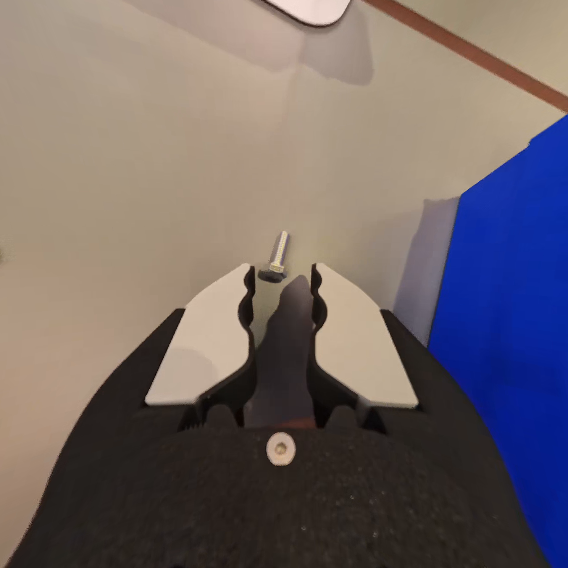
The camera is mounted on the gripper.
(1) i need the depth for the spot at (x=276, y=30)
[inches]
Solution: 7.3 inches
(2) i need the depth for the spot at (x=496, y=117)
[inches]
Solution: 8.3 inches
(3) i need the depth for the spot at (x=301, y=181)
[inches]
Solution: 6.6 inches
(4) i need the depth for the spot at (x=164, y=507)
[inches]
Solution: 1.6 inches
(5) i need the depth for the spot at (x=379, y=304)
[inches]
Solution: 6.4 inches
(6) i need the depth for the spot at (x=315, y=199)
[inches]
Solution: 6.6 inches
